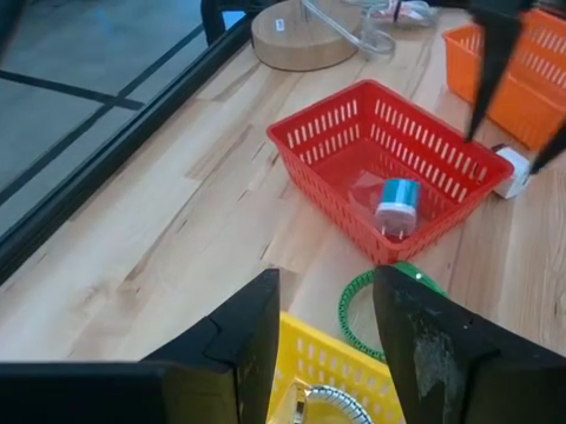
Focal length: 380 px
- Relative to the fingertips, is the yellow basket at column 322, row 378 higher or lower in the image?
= lower
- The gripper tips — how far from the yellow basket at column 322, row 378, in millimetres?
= 126
